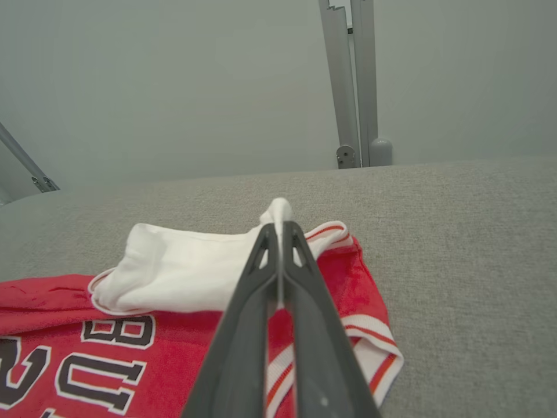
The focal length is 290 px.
Pixel (394, 112) lies at roughly 508 mm from the camera.
Compared with pixel (45, 398), pixel (59, 107) is farther from the lens by 528 mm.
From the look of it, pixel (498, 155) is 502 mm from the camera.
Relative to the camera, pixel (381, 209) sits at a depth of 227 mm.
Of pixel (299, 179) and pixel (440, 337), the one sitting further away is pixel (299, 179).
